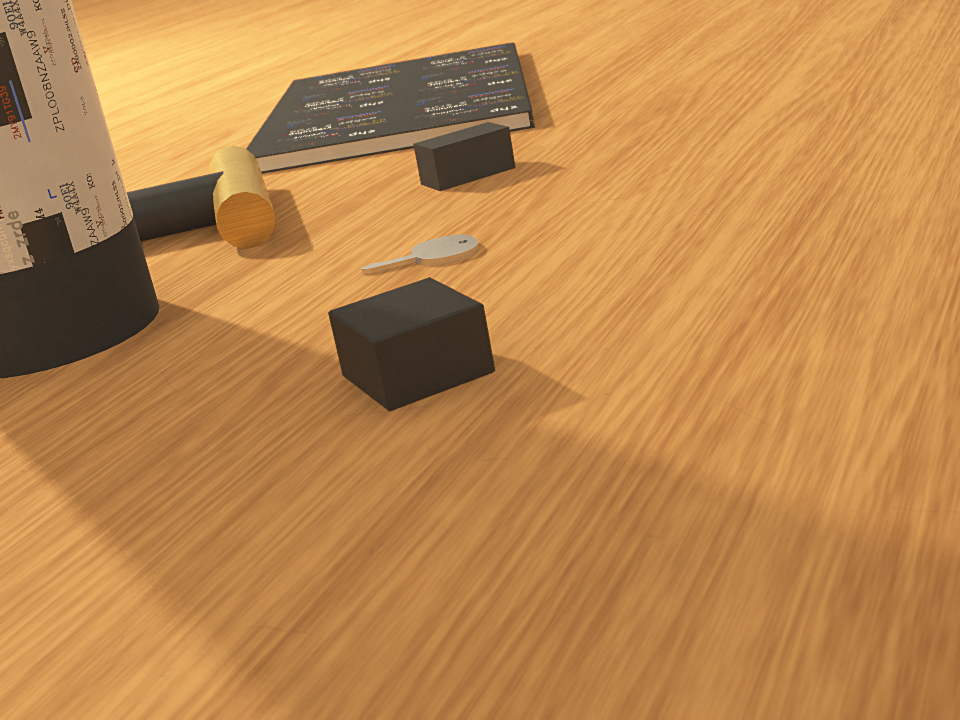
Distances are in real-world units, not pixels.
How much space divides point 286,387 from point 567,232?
15.6cm

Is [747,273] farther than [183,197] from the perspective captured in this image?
No

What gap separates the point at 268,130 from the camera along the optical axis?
761 mm

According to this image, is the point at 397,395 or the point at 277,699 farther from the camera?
the point at 397,395

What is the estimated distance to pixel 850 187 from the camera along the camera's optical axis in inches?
19.68

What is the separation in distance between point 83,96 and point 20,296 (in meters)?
0.078

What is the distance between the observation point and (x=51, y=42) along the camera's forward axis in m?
0.438

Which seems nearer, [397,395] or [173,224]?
[397,395]

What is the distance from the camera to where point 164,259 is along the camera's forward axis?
0.572 meters

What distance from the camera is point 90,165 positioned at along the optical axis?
0.456 m

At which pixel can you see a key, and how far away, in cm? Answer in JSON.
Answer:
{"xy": [432, 253], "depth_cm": 50.2}

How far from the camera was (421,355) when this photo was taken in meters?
0.374

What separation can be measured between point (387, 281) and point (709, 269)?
129 millimetres

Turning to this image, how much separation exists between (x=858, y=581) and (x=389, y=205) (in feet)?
1.237

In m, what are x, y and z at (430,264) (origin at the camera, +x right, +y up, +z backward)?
(-0.020, 0.039, -0.497)

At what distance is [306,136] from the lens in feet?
2.378

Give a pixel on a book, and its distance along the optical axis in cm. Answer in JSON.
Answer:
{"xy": [392, 107], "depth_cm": 76.2}

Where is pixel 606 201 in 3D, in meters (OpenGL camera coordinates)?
(0.056, 0.070, -0.539)

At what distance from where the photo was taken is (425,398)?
38.0 centimetres
